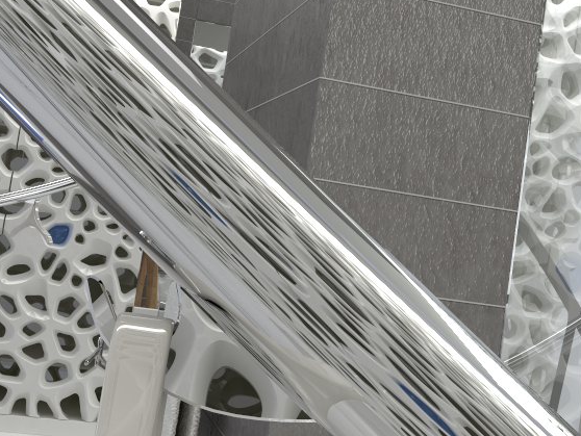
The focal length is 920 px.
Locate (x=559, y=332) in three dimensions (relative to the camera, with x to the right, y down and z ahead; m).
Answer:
(0.38, 0.16, 1.30)

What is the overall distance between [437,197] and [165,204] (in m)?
0.99

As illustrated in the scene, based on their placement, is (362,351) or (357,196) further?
(357,196)

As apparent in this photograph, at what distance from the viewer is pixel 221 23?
3.62 metres

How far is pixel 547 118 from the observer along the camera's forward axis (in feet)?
4.25

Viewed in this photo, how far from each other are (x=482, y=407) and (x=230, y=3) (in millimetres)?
3463

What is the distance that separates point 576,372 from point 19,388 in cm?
483

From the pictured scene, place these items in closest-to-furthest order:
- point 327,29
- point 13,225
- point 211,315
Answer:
point 211,315
point 327,29
point 13,225

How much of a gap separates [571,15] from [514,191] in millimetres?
269

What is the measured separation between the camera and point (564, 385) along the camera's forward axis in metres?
1.31

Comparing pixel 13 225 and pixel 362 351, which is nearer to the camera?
pixel 362 351

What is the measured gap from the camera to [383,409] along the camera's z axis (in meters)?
0.30

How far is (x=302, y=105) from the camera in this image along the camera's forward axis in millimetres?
1277

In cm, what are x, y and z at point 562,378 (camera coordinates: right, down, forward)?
(38, 22, 131)

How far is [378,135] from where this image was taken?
4.04ft

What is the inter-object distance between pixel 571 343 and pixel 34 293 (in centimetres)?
479

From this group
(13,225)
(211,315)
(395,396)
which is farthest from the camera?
(13,225)

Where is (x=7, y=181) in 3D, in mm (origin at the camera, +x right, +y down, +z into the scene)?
(-1708, -222, 5580)

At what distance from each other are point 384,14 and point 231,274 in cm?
99

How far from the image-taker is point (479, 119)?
1.27 m

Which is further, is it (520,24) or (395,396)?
(520,24)

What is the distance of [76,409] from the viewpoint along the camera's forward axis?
604 centimetres

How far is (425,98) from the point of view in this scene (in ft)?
4.09
